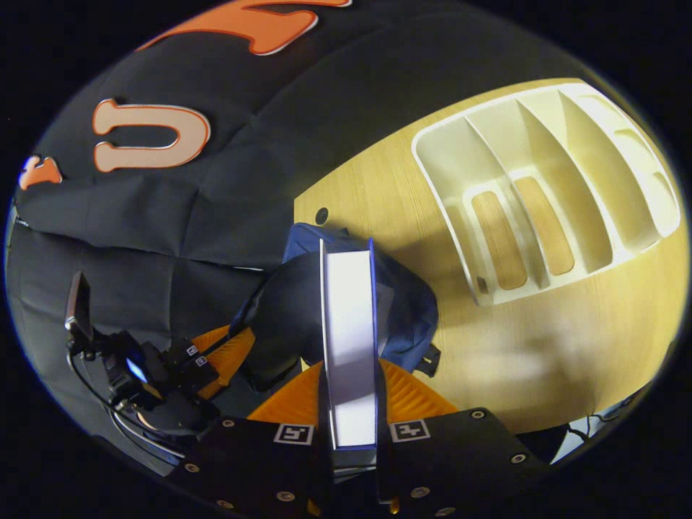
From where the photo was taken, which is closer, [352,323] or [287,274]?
[352,323]

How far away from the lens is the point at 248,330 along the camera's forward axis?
0.268m

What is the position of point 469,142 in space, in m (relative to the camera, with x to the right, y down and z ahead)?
(0.162, -0.175, 0.233)

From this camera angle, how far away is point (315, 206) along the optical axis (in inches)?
25.89

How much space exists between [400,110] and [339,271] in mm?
471

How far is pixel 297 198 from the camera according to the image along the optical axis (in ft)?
2.327

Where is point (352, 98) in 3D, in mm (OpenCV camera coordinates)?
(15, -350, 338)

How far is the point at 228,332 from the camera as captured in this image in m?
0.255

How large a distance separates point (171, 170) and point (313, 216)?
43.1 centimetres

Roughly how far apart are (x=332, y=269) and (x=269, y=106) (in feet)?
1.313

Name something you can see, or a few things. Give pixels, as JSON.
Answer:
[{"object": "bookshelf", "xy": [549, 188]}, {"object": "table", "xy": [600, 324]}]

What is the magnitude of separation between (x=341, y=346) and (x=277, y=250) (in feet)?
2.436

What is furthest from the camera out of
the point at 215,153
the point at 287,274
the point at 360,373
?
the point at 215,153

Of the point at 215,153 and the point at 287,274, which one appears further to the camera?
the point at 215,153

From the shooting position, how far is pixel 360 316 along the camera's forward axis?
5.43 inches

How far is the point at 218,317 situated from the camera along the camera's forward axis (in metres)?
0.901

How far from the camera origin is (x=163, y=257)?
58.8 centimetres

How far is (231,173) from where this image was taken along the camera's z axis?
0.476 metres
